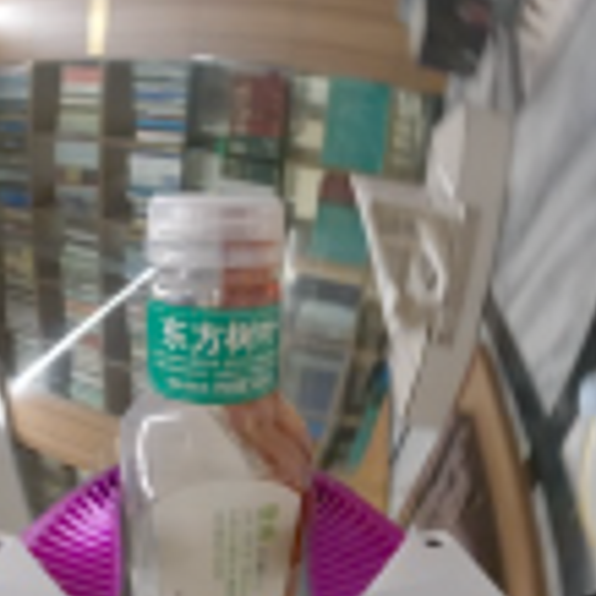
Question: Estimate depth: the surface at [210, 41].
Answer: Around 199.5 centimeters.

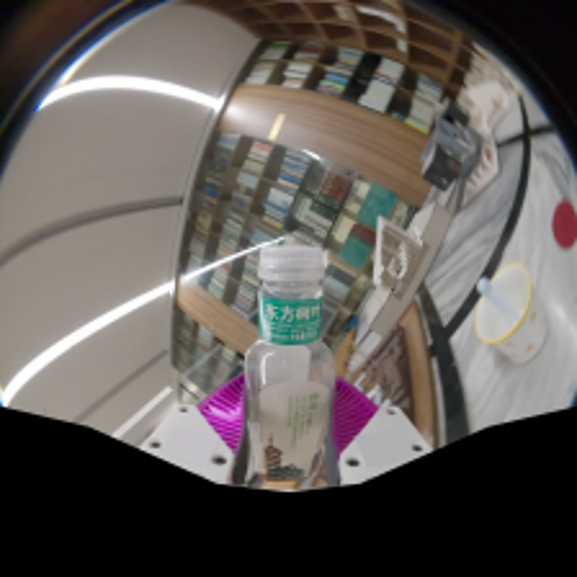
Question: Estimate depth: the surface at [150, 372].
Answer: Around 421.6 centimeters.

